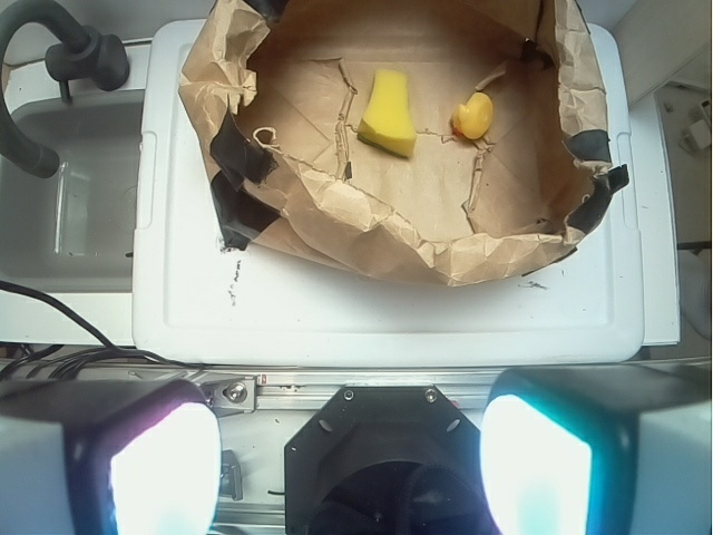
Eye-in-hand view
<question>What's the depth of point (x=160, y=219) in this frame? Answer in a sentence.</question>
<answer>The distance from the camera to point (x=160, y=219) is 29.1 centimetres.</answer>
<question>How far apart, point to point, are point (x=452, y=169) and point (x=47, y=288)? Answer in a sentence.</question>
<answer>The real-world distance between point (x=452, y=169) and point (x=47, y=288) is approximately 35.2 centimetres.</answer>
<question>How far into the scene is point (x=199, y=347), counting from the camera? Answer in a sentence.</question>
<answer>The depth of point (x=199, y=347) is 28.3 centimetres.</answer>
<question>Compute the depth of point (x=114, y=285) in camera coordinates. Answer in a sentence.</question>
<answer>Looking through the camera, point (x=114, y=285) is about 29.4 centimetres away.</answer>
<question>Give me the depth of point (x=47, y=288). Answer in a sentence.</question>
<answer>From the viewpoint of this photo, point (x=47, y=288) is 29.5 centimetres away.</answer>
